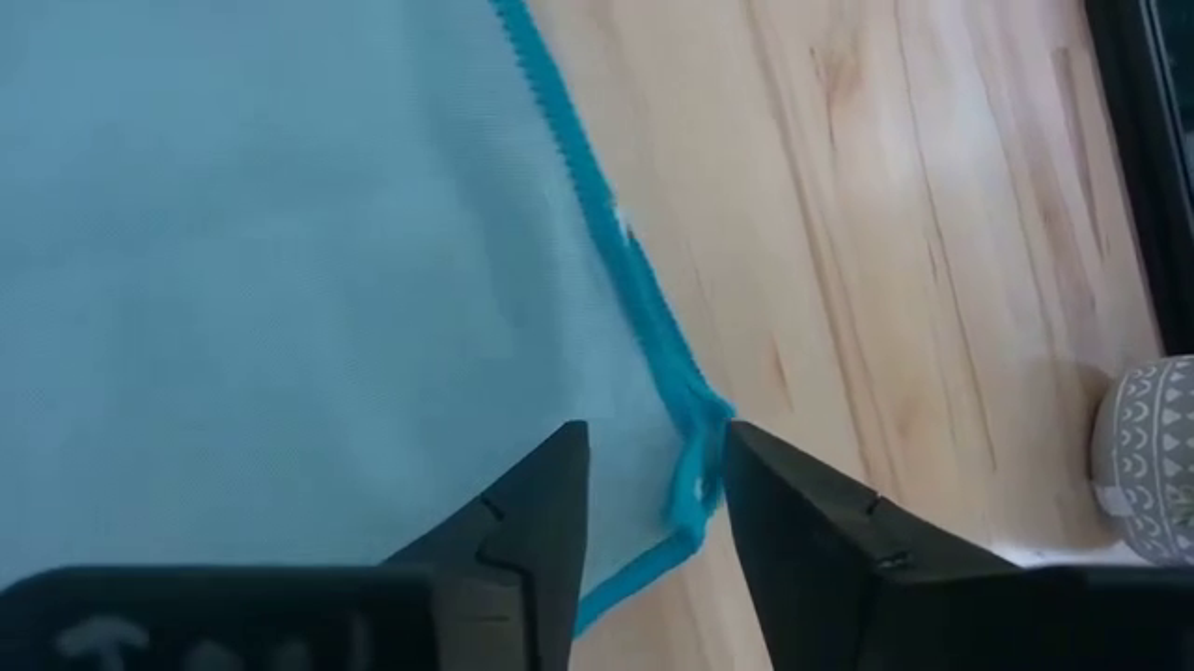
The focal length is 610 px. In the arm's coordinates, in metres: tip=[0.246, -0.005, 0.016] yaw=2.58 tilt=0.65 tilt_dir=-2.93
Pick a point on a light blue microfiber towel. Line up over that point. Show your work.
Light blue microfiber towel: at (329, 291)
Spot straight below the gripper: (571, 429)
Gap right in the picture ~ -0.053 m
Gap up in the picture ~ 0.027 m
Picture right, in the arm's axes = (cos(yaw), sin(yaw)) = (cos(2.58), sin(2.58)) = (-0.846, 0.533)
Picture up, in the arm's axes = (-sin(yaw), cos(yaw)) = (-0.533, -0.846)
Move = gap right * picture right + gap up * picture up = -0.053 * (-0.846, 0.533) + 0.027 * (-0.533, -0.846) = (0.030, -0.051) m
Goal = tip + move = (0.246, -0.005) + (0.030, -0.051) = (0.276, -0.056) m
Length of the move = sqrt(0.030**2 + (-0.051)**2) = 0.059 m
Lined up before moving (within 0.02 m)? 0.059 >= 0.02, so no
